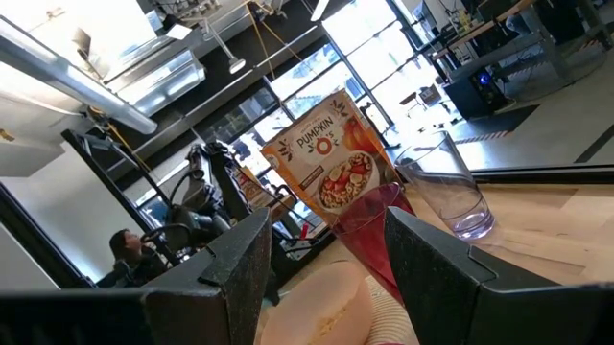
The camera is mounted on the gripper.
**Question:** How much farther off is the spot at pixel (47,149) than the spot at pixel (190,22)?
A: 0.28 m
B: 0.50 m
**Answer:** B

**Question:** Which is the far one, the spot at pixel (551,253) or the spot at pixel (89,226)?
A: the spot at pixel (89,226)
B: the spot at pixel (551,253)
**Answer:** A

**Question:** Distance from the spot at pixel (89,226) to the spot at pixel (551,253)?
A: 4.33 m
B: 8.27 m
**Answer:** A

**Question:** Need the camera-distance difference: the spot at pixel (59,234) minus the spot at pixel (323,105).
A: 2.80 m
B: 1.65 m
**Answer:** A

**Question:** Work out how far the spot at pixel (17,165) is from the camera's viewpoint.
A: 3.29 m
B: 1.55 m
**Answer:** A

